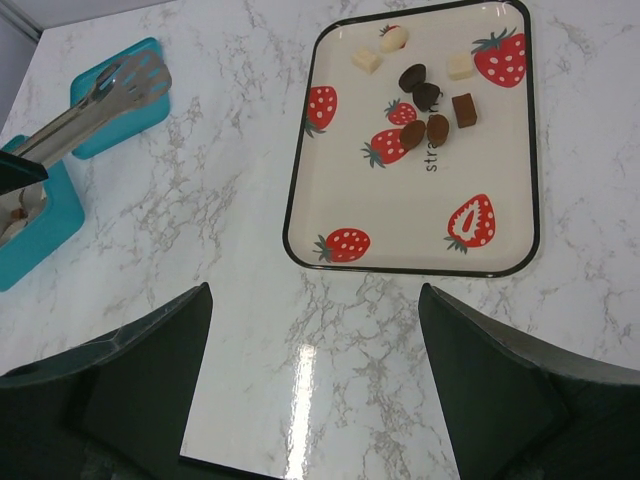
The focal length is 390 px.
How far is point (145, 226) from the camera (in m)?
0.545
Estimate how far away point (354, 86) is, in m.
0.507
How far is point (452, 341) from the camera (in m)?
0.112
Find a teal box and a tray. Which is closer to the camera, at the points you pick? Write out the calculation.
Teal box: at (61, 219), depth ≈ 55.5 cm
Tray: at (452, 209), depth ≈ 41.6 cm
Comparison: 41.6 < 55.5
Closer to the camera: tray
